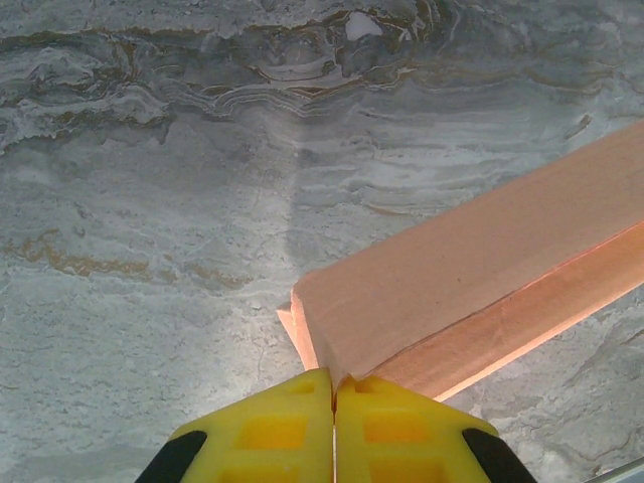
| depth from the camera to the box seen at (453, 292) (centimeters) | 9.8 |
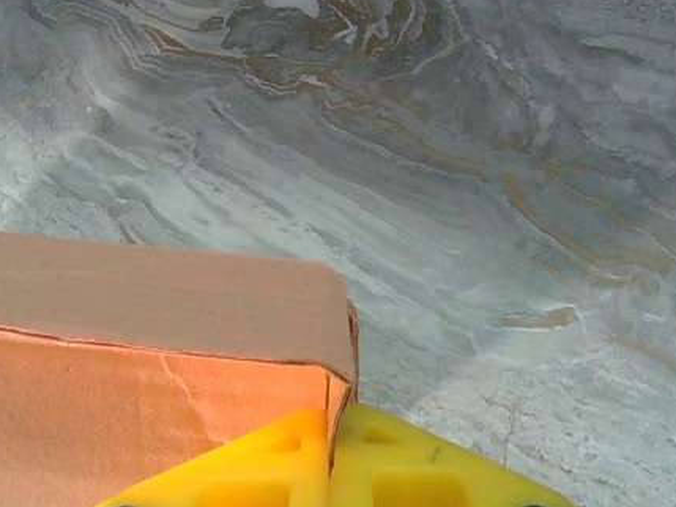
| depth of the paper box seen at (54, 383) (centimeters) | 9.7 |
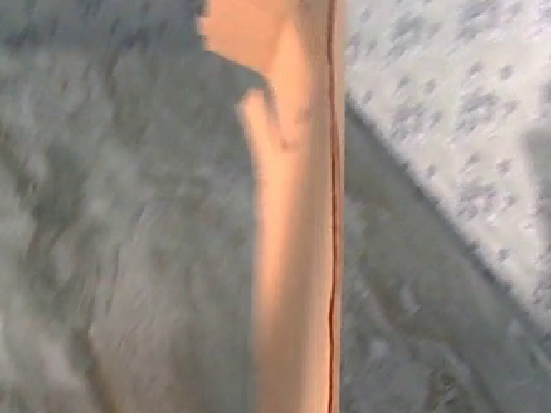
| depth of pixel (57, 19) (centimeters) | 62.9 |
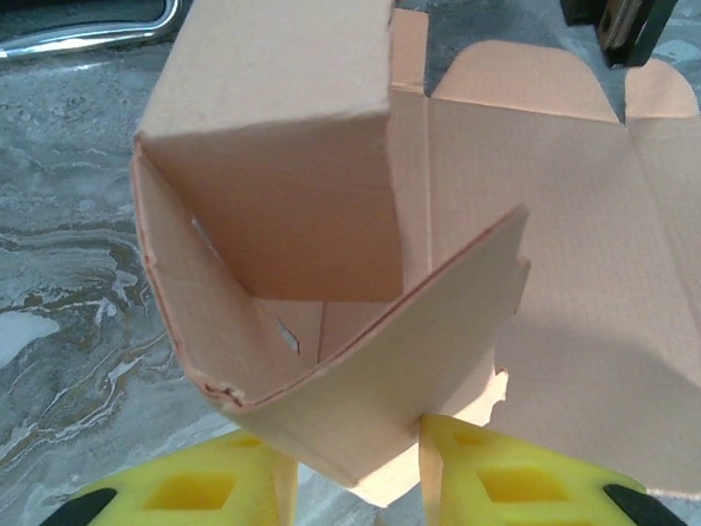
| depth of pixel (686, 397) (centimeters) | 15.9 |
